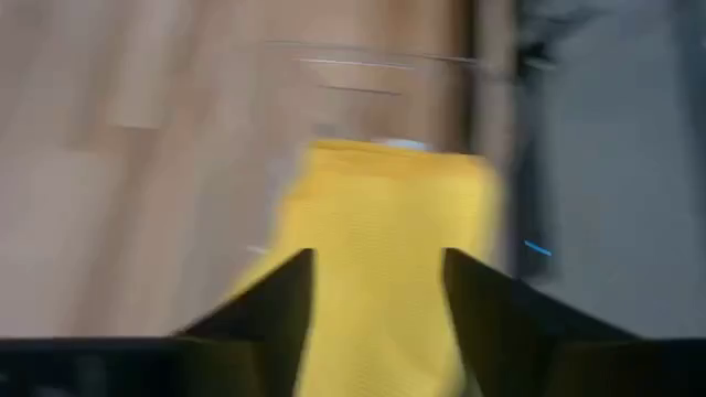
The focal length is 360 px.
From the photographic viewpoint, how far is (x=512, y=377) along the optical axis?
0.229 ft

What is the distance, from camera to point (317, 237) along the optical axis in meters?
0.192

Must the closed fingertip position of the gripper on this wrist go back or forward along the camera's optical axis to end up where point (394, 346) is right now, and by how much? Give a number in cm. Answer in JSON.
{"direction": "forward", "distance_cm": 6.2}

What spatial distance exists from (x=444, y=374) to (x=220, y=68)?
0.956ft

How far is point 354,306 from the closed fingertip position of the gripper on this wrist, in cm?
7.8

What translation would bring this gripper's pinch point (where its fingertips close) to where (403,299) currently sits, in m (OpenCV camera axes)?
(0.017, 0.031, 0.072)

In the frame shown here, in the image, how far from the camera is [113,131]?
0.296 meters

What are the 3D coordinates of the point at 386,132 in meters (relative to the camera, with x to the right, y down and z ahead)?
(0.031, -0.057, 0.302)

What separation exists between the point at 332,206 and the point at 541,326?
0.462ft

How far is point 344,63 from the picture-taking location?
0.317m

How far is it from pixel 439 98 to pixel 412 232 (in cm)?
16.7

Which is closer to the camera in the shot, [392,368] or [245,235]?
[392,368]

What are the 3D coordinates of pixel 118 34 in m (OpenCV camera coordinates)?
(-0.207, -0.149, 0.318)

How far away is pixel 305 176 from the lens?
0.658 feet

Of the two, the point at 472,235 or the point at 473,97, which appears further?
the point at 473,97

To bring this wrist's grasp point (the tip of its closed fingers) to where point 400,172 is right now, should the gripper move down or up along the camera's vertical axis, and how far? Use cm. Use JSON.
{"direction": "up", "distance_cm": 3.4}

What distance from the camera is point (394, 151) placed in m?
0.206

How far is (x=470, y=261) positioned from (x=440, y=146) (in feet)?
0.721

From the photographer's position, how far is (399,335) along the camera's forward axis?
0.570 ft

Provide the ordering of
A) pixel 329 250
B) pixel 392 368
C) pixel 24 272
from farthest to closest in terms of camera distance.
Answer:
pixel 24 272 > pixel 329 250 > pixel 392 368

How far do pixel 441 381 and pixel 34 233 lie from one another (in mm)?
314

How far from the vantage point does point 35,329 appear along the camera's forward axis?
259 mm

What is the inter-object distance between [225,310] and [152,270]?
0.243 metres

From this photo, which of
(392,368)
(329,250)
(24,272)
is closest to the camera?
(392,368)

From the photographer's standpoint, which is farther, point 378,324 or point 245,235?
point 245,235

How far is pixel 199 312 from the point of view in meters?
0.265

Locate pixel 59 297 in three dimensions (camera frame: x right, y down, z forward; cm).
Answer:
(-21.7, 7.2, 26.5)
